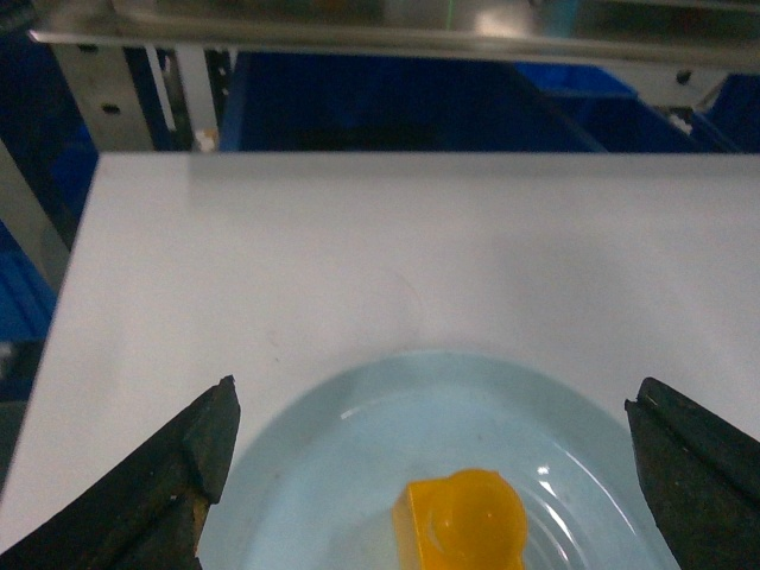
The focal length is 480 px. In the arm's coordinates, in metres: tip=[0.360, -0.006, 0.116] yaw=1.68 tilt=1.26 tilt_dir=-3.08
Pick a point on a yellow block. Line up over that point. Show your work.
Yellow block: pixel (462, 523)
Where the gripper would land: (397, 498)
Gap right in the image ~ 0.015 m
Gap up in the image ~ -0.012 m
Image right, in the arm's axes = (cos(yaw), sin(yaw)) = (cos(1.68), sin(1.68)) = (-0.109, 0.994)
Image up, in the arm's axes = (-sin(yaw), cos(yaw)) = (-0.994, -0.109)
Move = gap right * image right + gap up * image up = 0.015 * (-0.109, 0.994) + (-0.012) * (-0.994, -0.109) = (0.010, 0.016) m
Goal = tip + move = (0.360, -0.006) + (0.010, 0.016) = (0.370, 0.010) m
Length of the move = sqrt(0.010**2 + 0.016**2) = 0.019 m
Already lined up (within 0.02 m)? 0.019 < 0.02, so yes
